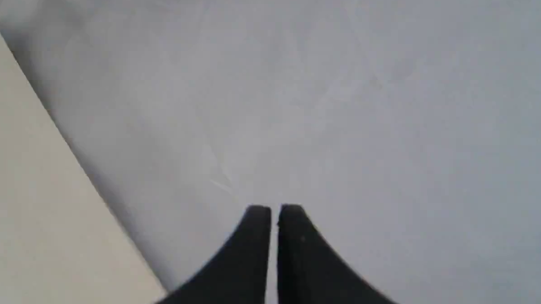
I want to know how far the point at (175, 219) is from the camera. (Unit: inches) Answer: The camera is 25.6 in from the point at (175, 219).
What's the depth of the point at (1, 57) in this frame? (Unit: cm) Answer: The camera is 62.6 cm from the point at (1, 57).
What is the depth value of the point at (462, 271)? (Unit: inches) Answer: Roughly 20.4 in from the viewpoint.
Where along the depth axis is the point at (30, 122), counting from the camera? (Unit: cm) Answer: About 60.5 cm from the camera.
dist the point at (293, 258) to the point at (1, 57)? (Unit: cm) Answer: They're about 70.7 cm apart.
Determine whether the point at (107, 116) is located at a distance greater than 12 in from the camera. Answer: yes
